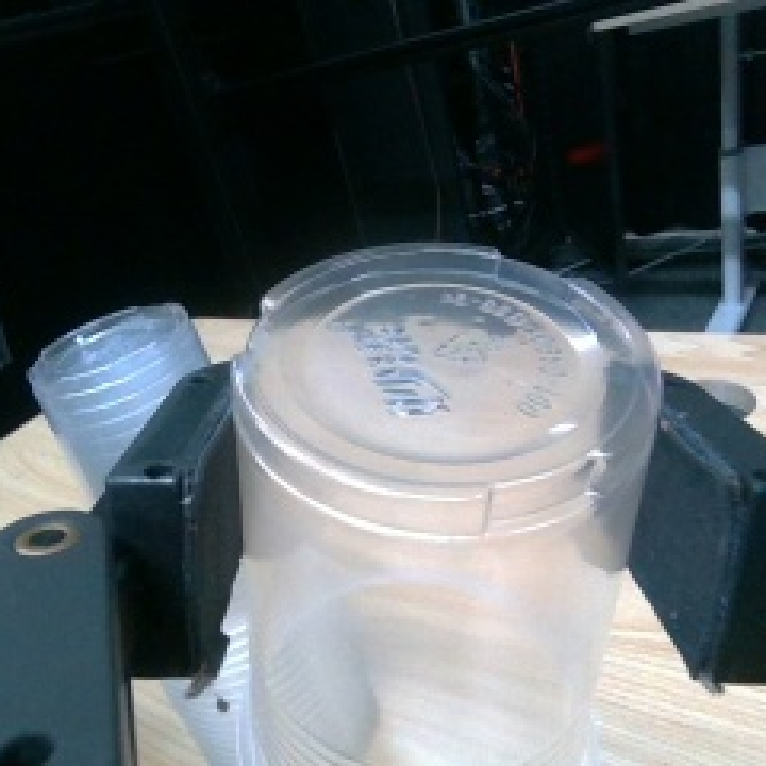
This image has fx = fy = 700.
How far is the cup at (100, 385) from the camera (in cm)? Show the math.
Real size ≈ 5.0 cm
Opposite edges: (58, 438), (166, 304)
Apparent size = √((166 − 58)² + (438 − 304)²) = 172 px
Depth = focal length × real size ÷ apparent size = 700 × 5.0 ÷ 172 = 20.3 cm
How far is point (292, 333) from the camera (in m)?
0.072
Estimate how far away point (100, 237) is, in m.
1.344
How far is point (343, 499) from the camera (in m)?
0.064
